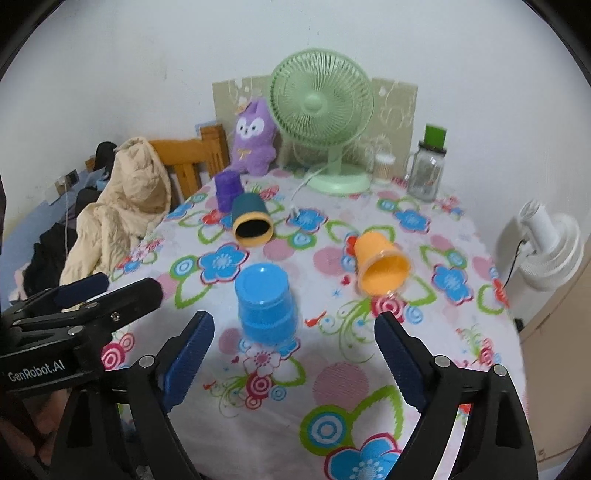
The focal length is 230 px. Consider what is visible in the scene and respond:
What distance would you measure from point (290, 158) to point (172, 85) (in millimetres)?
507

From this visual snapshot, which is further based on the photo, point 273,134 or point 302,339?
point 273,134

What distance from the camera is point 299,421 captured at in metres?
0.176

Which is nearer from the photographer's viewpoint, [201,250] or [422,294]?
[422,294]

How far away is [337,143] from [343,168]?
14.9 centimetres

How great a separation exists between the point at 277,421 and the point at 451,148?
717 millimetres

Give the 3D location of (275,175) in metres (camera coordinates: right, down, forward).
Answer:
(-0.052, -0.212, 0.601)

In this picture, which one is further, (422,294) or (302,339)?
(422,294)

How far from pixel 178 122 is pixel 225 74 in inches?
9.83

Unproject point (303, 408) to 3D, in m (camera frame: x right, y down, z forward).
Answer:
(0.009, 0.155, 0.187)

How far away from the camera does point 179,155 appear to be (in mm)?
676

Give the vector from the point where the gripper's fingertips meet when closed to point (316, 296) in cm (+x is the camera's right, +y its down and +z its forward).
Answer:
(2.7, 2.1, 16.4)

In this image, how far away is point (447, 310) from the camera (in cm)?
25.7

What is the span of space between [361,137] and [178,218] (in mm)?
515

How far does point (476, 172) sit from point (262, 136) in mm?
637

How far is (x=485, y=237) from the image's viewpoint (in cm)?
60.1

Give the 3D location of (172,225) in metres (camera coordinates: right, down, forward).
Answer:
(-0.262, -0.057, 0.437)

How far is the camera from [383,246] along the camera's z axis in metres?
0.262

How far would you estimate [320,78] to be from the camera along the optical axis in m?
0.321

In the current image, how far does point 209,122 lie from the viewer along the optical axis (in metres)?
0.616

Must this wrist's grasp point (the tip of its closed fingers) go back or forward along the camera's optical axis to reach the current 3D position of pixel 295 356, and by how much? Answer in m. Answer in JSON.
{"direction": "forward", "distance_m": 0.103}

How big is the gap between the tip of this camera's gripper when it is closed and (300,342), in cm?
13.3

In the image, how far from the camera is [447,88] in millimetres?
375

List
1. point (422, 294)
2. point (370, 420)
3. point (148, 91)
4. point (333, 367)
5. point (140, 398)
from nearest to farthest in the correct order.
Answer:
point (140, 398)
point (370, 420)
point (333, 367)
point (422, 294)
point (148, 91)

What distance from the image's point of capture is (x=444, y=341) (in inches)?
8.81

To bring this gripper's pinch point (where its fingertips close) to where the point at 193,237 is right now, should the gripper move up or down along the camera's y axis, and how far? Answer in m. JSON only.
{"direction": "up", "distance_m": 0.064}

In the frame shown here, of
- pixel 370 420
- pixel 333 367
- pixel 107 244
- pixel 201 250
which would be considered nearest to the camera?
pixel 370 420
